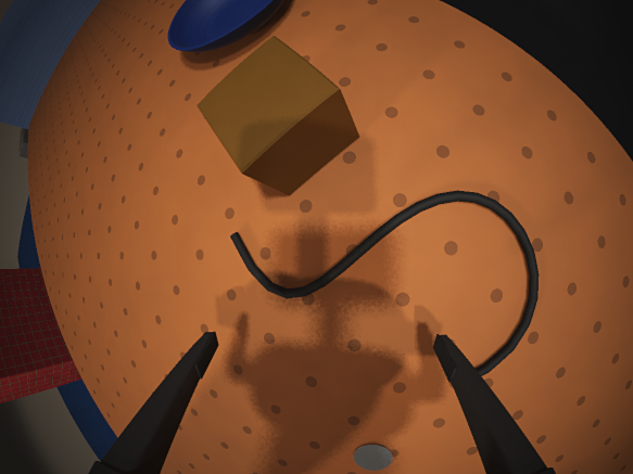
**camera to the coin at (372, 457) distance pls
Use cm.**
13.0 cm

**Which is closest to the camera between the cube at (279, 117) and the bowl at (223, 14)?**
the cube

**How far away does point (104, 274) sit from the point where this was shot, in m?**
0.216 m

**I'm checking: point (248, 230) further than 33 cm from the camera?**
no

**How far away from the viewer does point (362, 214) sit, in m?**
0.143 m

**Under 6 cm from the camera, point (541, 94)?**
no

